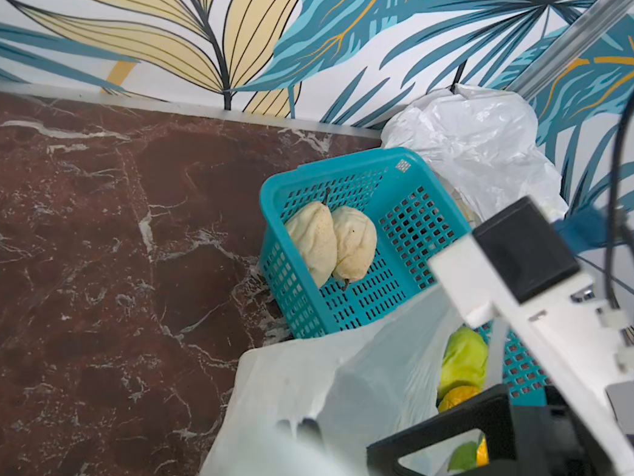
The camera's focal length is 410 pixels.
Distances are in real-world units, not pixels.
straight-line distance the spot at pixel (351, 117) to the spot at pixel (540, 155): 29.2 cm.
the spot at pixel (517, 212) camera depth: 15.6 cm.
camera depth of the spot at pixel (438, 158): 60.8 cm.
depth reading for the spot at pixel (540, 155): 60.4 cm.
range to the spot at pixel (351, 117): 69.3 cm.
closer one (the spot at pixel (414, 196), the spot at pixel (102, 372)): The spot at pixel (102, 372).
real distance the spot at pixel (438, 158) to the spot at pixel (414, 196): 10.3 cm.
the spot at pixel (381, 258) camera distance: 55.9 cm.
